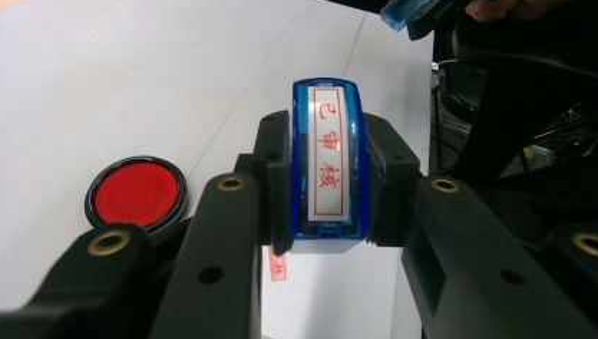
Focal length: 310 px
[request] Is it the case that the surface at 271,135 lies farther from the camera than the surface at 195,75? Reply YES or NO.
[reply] NO
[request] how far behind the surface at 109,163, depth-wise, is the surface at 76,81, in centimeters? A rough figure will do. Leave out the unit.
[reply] 5
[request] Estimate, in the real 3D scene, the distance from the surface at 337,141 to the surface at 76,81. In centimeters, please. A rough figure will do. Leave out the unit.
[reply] 31
